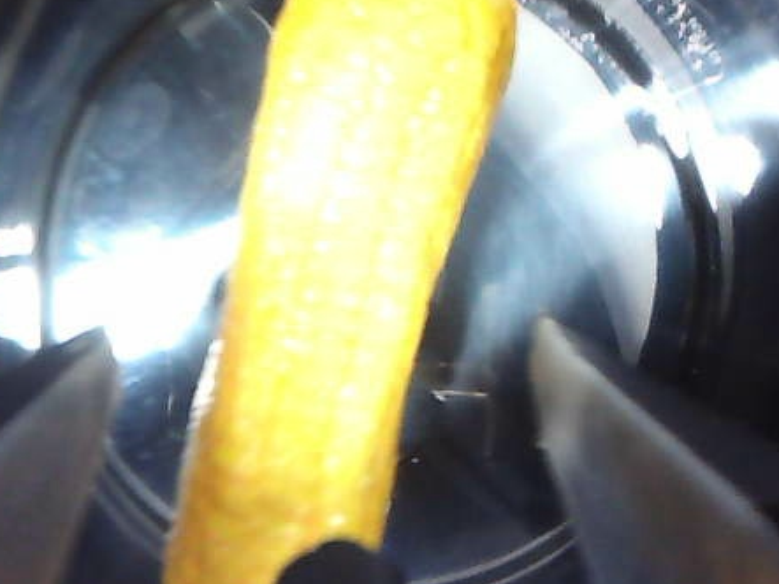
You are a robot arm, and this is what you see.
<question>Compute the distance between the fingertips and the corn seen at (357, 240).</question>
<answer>1.1 inches</answer>
